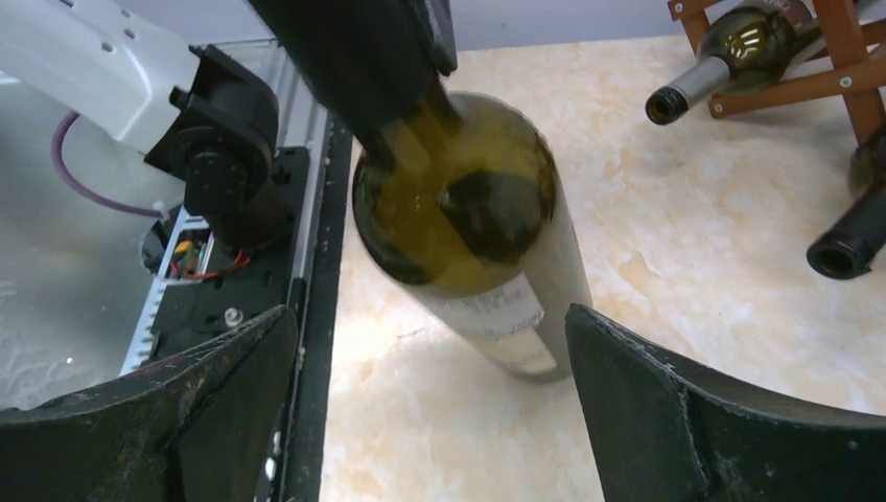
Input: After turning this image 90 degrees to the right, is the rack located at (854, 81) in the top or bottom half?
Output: bottom
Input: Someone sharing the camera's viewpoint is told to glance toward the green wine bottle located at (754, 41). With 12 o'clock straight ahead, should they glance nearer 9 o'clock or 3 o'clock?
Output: 3 o'clock
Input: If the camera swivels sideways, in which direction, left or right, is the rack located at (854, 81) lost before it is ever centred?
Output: left
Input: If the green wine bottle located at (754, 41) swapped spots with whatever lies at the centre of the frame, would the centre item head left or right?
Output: right
